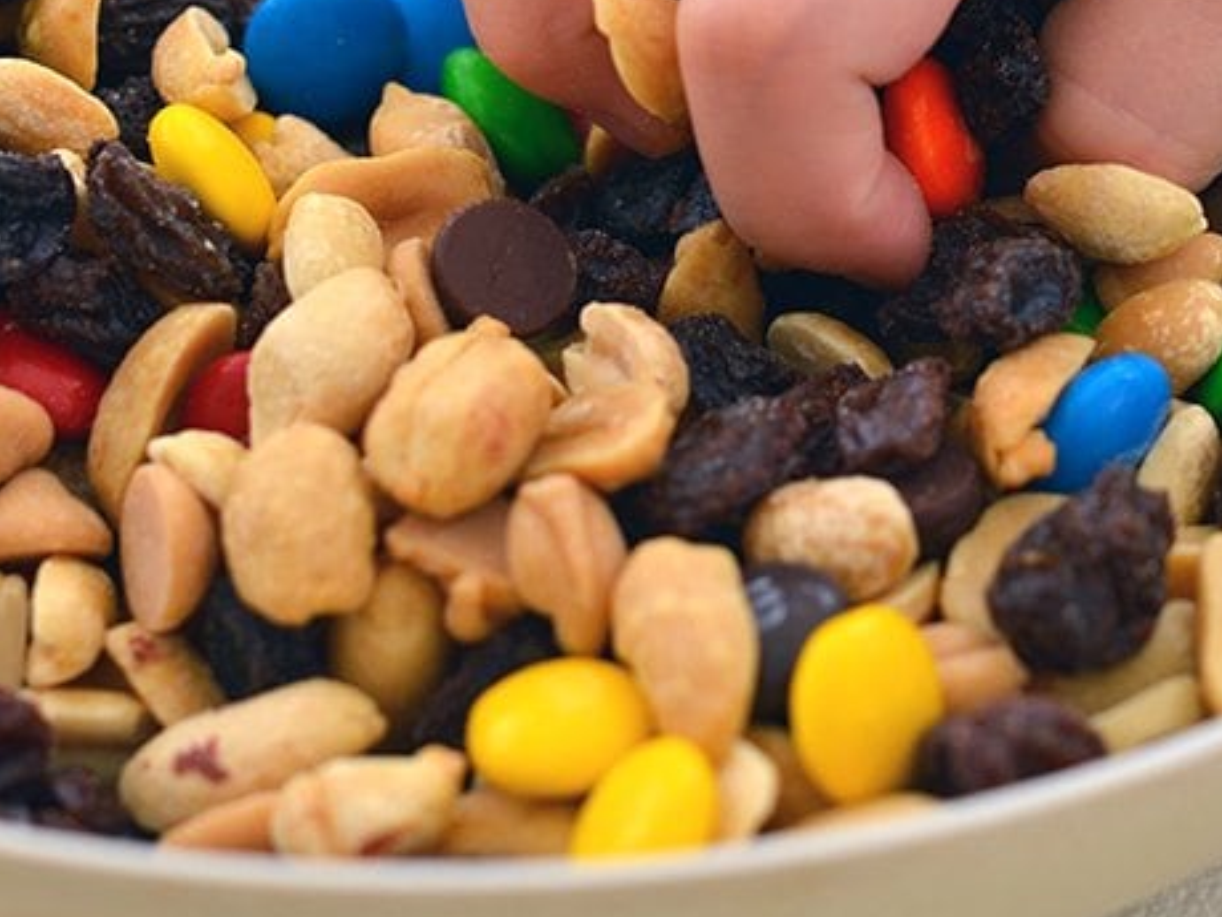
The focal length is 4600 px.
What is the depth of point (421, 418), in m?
0.283
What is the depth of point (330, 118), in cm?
32.1
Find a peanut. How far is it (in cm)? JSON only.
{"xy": [243, 748], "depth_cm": 27.7}
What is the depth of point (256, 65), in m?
0.319
